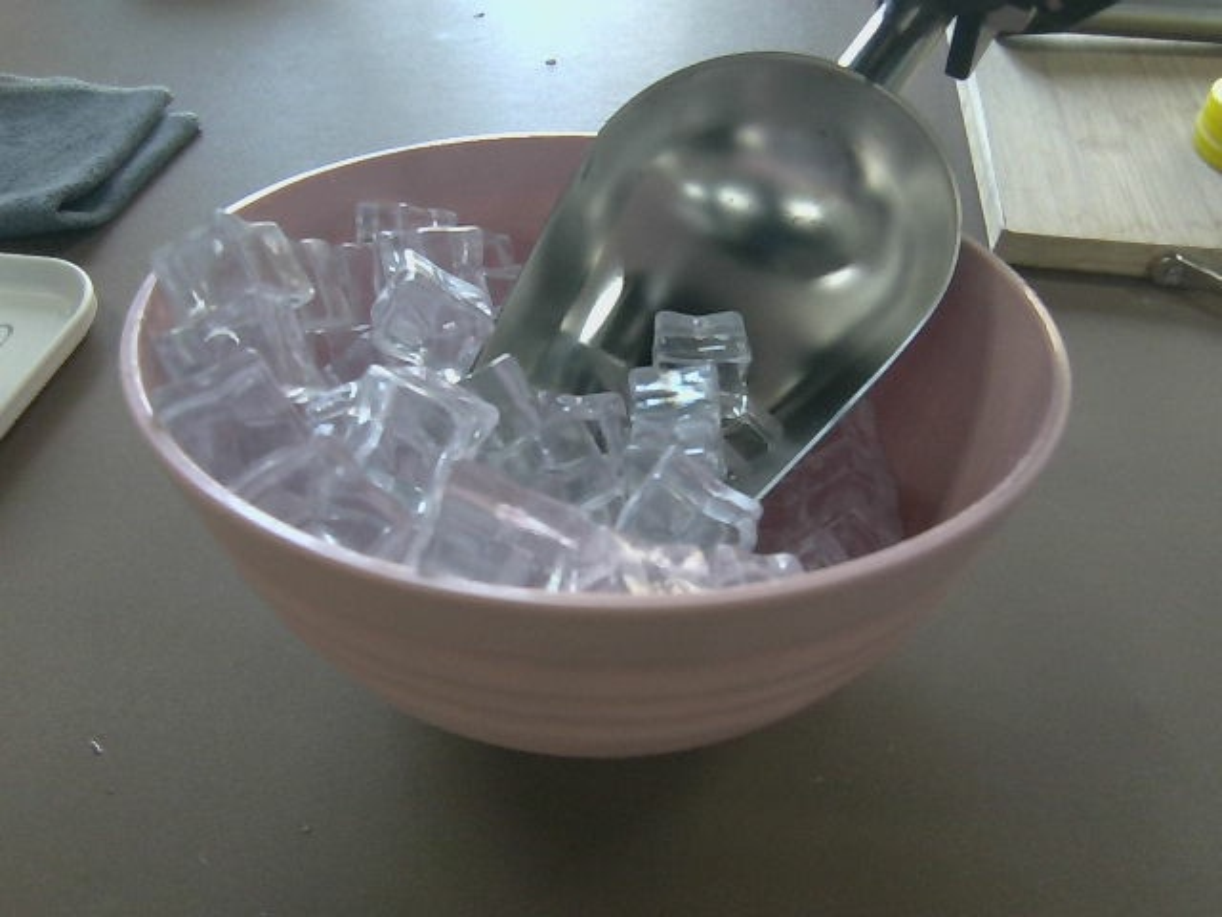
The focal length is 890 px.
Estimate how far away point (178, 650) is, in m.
0.259
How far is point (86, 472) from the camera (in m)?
0.304
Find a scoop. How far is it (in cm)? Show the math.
Location: (766, 186)
Endpoints: (616, 113), (950, 278)
Span in the image = √((950 - 616)² + (278 - 113)²) = 373 px
Real span ≈ 9.3 cm
Distance = focal length · real span / span in the image = 890 · 9.3 / 373 = 22.2 cm
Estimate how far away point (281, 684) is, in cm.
25.2
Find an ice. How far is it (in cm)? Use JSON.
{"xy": [312, 486], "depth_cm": 17.2}
